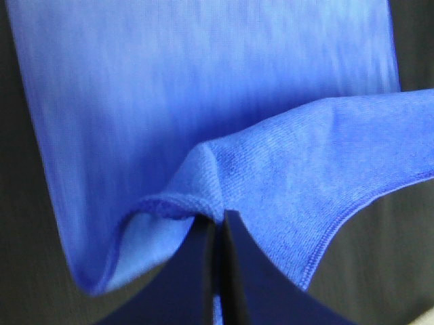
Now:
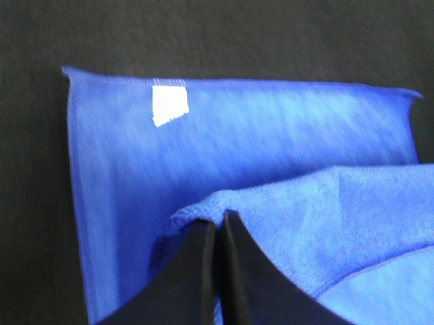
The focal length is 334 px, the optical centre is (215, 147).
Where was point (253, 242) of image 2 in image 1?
on the gripper
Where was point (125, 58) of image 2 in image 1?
out of view
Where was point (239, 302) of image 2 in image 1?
on the gripper
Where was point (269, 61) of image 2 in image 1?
out of view
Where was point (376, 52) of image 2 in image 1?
out of view
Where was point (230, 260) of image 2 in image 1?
on the gripper
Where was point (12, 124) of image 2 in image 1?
out of view
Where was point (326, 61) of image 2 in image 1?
out of view
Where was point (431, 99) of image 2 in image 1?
out of view
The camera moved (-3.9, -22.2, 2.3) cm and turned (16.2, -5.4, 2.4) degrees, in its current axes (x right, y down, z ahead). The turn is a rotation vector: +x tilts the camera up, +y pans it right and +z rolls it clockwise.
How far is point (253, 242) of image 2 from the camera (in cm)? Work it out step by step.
Match in image 1: it moves with the camera, so can't triangulate
Depth by eye ≈ 9.4 cm
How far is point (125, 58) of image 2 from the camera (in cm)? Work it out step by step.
Match in image 1: out of view, so can't triangulate
Depth by eye ≈ 24.9 cm
